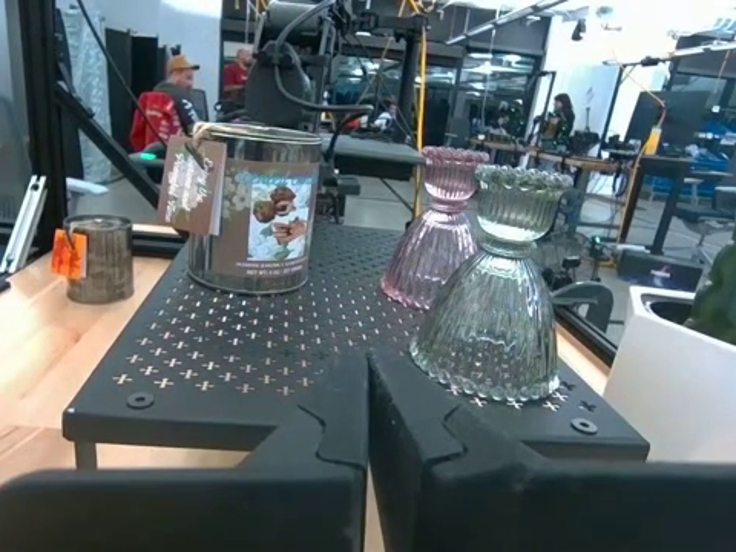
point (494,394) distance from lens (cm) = 21.6
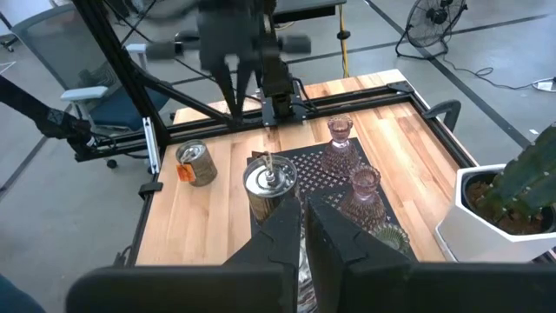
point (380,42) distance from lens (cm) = 291.8
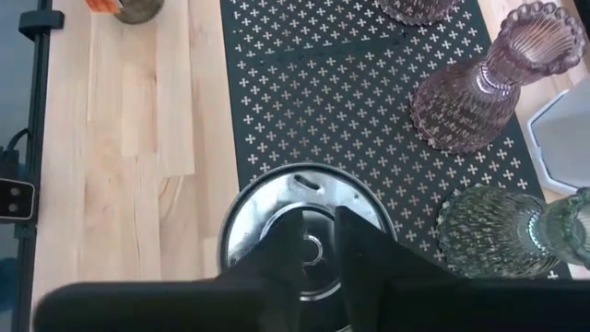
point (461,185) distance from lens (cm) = 21.8
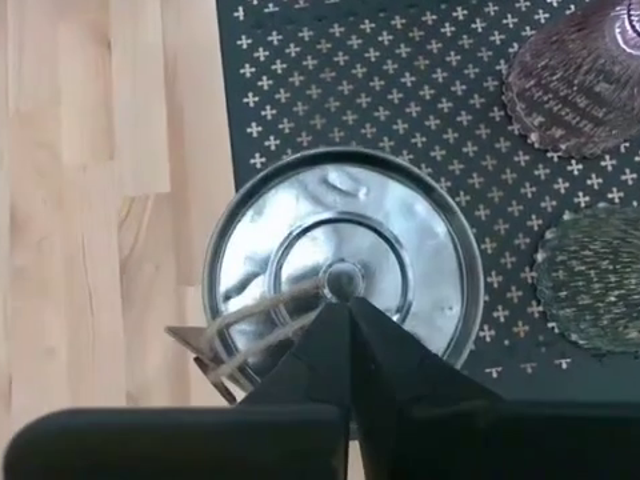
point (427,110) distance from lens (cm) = 21.8
